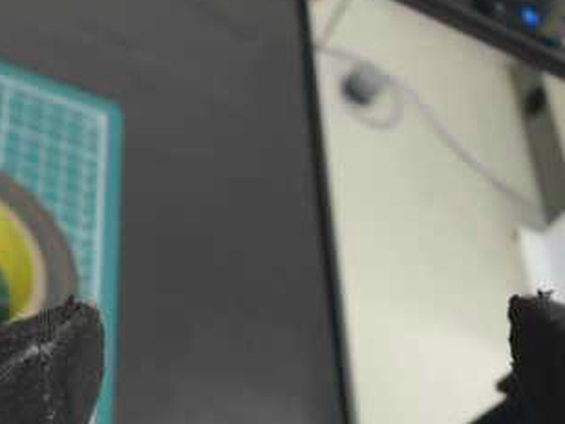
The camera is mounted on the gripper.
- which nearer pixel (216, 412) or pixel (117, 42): pixel (216, 412)
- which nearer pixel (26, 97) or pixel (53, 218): pixel (53, 218)
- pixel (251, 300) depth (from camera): 0.583 m
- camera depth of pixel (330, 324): 0.606 m
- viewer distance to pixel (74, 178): 0.567 m
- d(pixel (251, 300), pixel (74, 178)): 0.105 m
